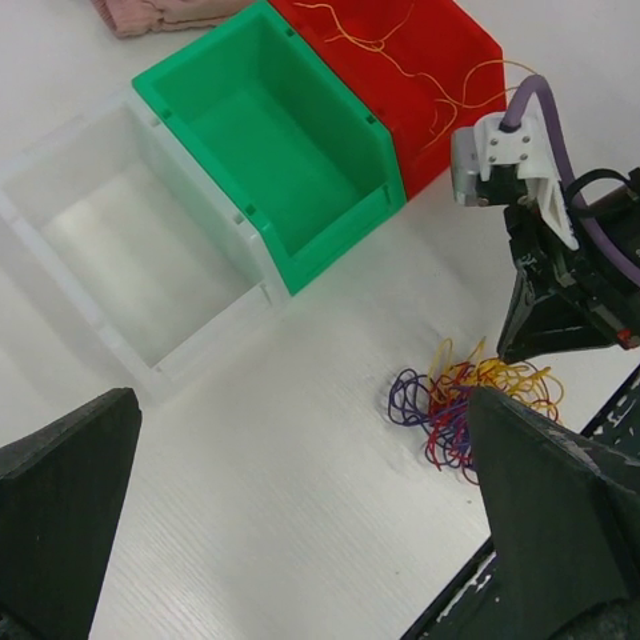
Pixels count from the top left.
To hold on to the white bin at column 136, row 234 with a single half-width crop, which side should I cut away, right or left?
right
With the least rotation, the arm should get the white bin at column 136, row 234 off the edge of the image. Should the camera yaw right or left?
right
